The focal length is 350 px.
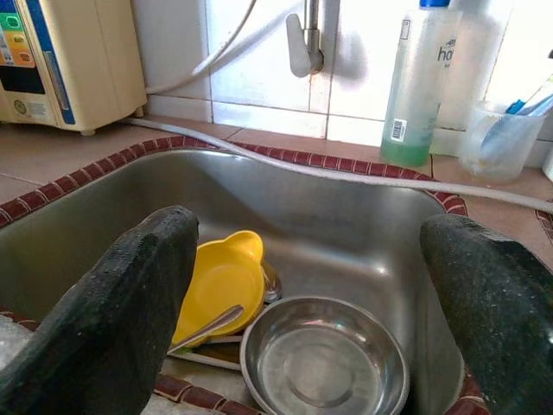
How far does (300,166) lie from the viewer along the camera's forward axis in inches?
17.19

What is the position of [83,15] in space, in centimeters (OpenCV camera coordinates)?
(-23.5, -22.5, 42.0)

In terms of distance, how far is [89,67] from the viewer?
17.29 inches

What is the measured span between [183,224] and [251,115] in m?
0.47

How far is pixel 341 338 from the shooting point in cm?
38.2

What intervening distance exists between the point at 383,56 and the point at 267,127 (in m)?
0.19

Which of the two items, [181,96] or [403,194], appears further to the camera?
[181,96]

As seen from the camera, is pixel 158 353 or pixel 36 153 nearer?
pixel 158 353

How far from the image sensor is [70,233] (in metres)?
0.38

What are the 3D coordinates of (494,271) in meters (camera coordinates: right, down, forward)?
(0.044, 0.014, 0.069)

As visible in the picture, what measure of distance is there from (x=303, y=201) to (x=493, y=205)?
216mm

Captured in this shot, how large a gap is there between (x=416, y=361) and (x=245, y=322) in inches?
6.88

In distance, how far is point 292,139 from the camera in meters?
0.51

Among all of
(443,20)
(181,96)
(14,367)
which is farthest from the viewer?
(181,96)

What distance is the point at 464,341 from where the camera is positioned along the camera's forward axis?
78 mm

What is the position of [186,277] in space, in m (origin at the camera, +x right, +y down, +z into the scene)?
(-0.023, 0.020, 0.090)

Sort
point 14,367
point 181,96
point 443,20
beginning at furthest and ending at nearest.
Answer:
point 181,96, point 443,20, point 14,367

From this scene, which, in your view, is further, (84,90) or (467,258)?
(84,90)

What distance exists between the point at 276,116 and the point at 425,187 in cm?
24.2

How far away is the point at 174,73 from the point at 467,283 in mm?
557

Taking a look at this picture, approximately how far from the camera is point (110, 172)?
0.43m

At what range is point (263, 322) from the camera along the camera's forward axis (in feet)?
1.23

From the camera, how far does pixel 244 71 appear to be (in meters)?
0.51
